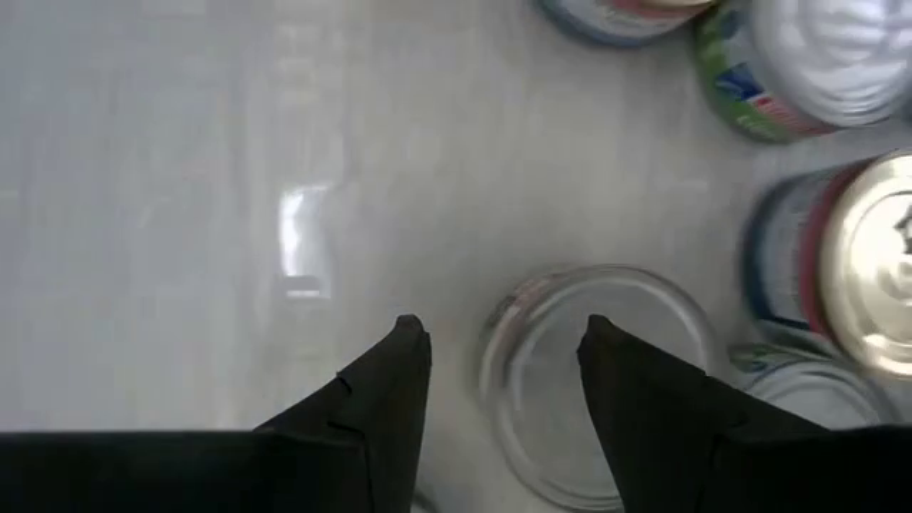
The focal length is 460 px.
Checking: how far is the blue-and-red-labelled tin at pixel (619, 22) from my camera right now? Answer in cm. 16.6cm
The silver-lidded tin at pixel (828, 248) within 26cm of the fingers' ends? Reply YES or NO. YES
Estimate the sideways and vertical offset of the blue-and-red-labelled tin at pixel (619, 22) from the gripper's line of sight. Answer in cm. right by 4.7cm / up by 8.0cm
